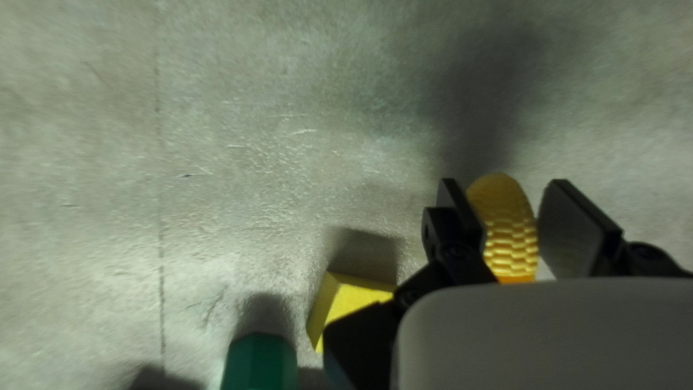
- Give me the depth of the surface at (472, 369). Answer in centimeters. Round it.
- 7 centimeters
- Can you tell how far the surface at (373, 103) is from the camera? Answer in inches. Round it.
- 7 inches
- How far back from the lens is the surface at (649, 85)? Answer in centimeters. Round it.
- 19 centimeters
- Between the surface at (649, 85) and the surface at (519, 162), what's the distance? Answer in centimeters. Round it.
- 7 centimeters
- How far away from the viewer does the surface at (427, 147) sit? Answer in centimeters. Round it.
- 18 centimeters
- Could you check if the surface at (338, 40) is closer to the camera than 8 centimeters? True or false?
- false
